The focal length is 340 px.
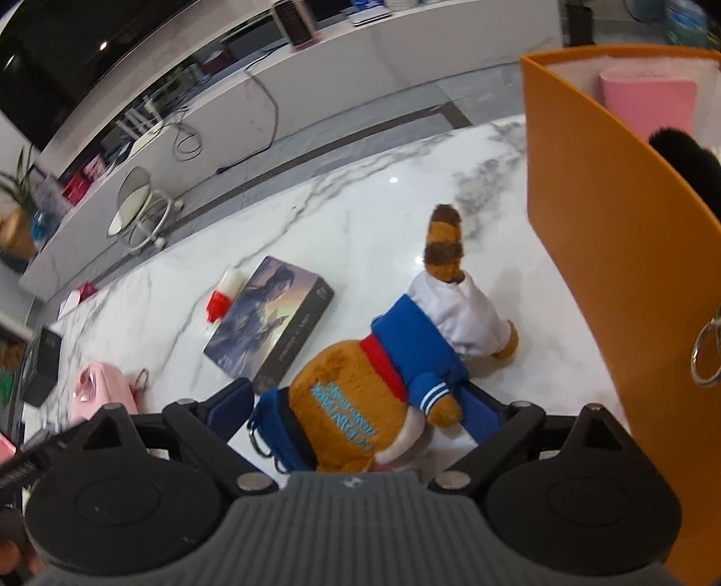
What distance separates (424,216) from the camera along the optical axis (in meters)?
0.239

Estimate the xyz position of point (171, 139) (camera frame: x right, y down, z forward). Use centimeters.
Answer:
(-74.1, -66.1, 110.4)

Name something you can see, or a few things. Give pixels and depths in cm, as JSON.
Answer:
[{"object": "orange container", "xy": [599, 253], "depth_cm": 12.5}, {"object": "plush tiger", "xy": [388, 382], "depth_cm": 13.8}]

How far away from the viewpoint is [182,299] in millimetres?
304

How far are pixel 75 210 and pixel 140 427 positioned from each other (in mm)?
1920

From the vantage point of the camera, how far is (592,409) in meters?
0.077

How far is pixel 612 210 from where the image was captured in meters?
0.102

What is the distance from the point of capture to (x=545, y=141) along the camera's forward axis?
0.133m

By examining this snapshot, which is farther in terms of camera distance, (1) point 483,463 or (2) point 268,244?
(2) point 268,244

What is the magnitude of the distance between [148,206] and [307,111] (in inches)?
28.73

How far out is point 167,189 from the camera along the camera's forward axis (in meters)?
1.300

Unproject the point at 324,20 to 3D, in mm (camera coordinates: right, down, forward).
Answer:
(-130, -1200, 1058)

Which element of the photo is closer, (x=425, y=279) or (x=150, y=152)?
(x=425, y=279)

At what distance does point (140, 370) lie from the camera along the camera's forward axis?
0.282 m

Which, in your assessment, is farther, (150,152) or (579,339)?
(150,152)

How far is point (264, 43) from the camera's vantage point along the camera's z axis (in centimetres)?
115.1

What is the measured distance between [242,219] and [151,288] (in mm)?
138

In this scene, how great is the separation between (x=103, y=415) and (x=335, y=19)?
5.200ft
